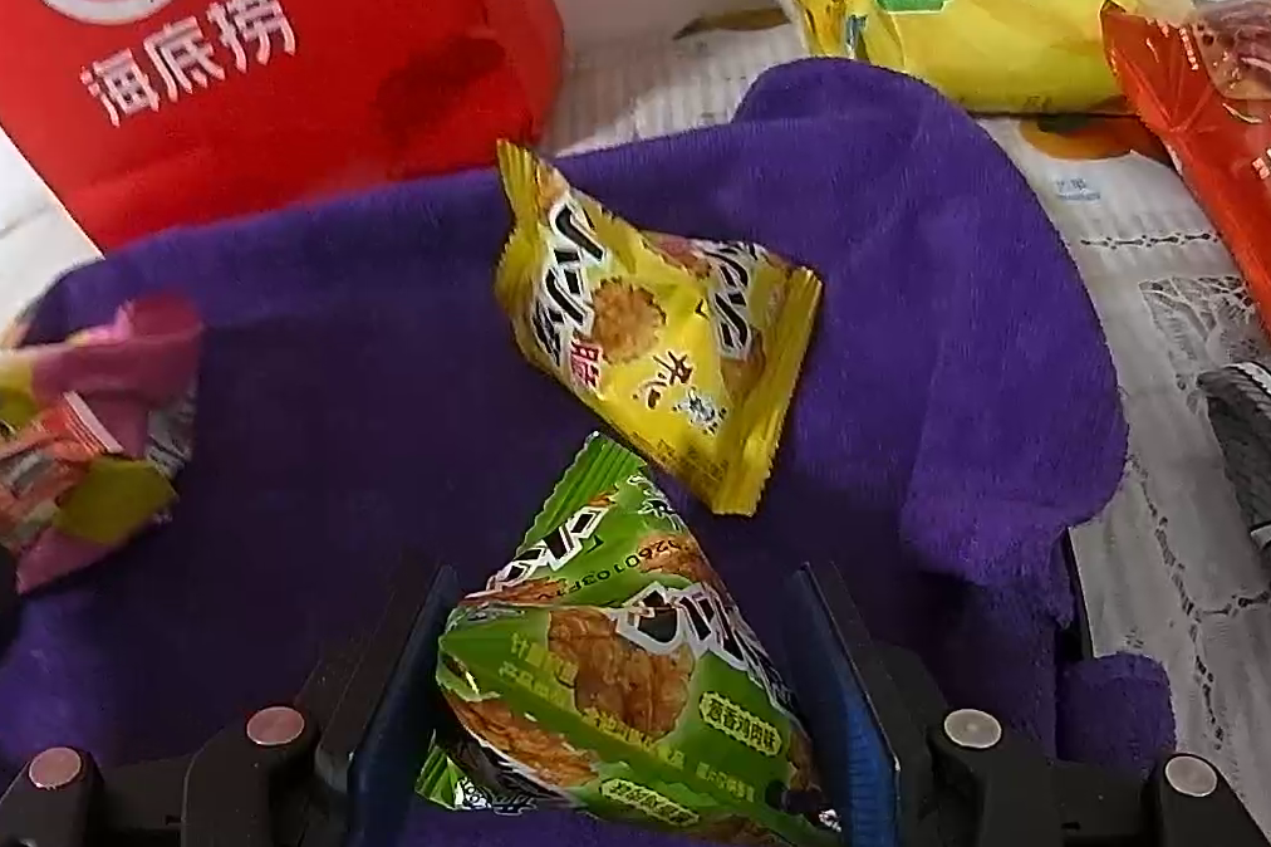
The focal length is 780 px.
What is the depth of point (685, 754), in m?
0.082
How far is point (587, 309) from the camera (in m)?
0.162
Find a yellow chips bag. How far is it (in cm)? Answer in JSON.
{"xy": [681, 338], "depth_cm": 16.2}
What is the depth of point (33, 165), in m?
0.256
